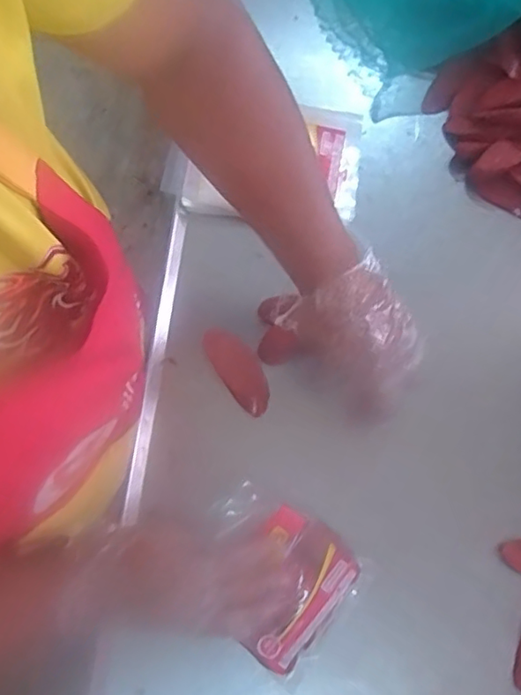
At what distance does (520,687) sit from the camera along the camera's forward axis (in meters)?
0.576

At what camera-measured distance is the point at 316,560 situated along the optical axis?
576 millimetres

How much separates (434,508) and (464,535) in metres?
0.041

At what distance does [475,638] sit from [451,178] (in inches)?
21.35

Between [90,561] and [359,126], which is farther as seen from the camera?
[359,126]

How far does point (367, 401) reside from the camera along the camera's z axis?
62.7 centimetres

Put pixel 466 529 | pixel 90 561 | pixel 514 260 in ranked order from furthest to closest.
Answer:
pixel 514 260 > pixel 466 529 > pixel 90 561

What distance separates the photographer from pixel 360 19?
879 mm

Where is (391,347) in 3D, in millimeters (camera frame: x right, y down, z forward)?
(129, 1, 592)

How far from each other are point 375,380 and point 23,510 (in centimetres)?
35.9

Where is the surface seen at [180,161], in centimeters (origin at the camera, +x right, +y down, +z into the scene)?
(-9.4, -21.3, 69.6)

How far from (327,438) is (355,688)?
0.844 ft

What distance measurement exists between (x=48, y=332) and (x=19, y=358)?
0.025m

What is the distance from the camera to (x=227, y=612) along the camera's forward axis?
1.693ft

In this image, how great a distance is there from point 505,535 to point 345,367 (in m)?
0.247

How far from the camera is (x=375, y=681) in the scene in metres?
0.572

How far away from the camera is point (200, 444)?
66.5cm

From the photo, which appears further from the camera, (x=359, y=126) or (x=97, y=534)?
(x=359, y=126)

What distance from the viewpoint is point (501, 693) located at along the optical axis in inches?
22.81

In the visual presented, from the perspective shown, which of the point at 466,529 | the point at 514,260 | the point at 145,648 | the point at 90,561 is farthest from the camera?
the point at 514,260

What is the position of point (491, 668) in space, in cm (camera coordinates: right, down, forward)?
(23.0, 32.1, 58.7)

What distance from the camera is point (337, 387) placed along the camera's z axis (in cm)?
64.4

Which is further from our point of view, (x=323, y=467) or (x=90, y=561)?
(x=323, y=467)
